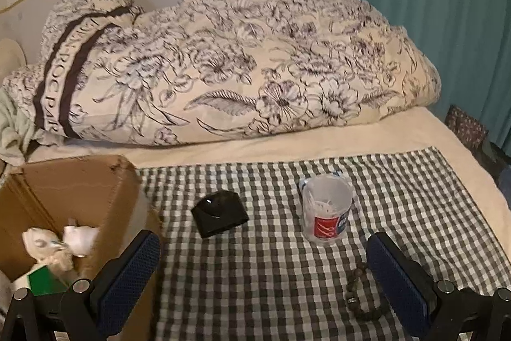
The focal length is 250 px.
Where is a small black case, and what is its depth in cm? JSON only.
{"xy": [218, 212], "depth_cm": 33.9}
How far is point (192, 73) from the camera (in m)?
0.45
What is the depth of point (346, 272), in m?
0.29
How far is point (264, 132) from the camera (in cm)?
49.9
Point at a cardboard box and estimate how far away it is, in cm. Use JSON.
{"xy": [94, 190], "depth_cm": 26.5}
